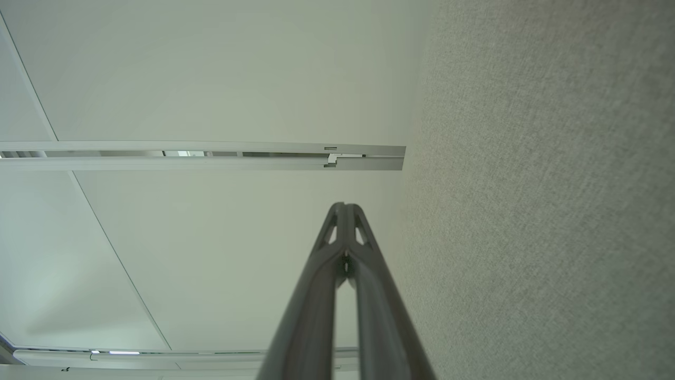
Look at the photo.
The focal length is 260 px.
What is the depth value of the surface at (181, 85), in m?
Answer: That's 0.433 m.
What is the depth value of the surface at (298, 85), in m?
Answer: That's 0.427 m.
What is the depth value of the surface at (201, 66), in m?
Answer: That's 0.420 m.
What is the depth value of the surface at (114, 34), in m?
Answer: That's 0.420 m.
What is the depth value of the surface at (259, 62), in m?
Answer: That's 0.427 m.
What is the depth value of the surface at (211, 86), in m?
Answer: That's 0.428 m.
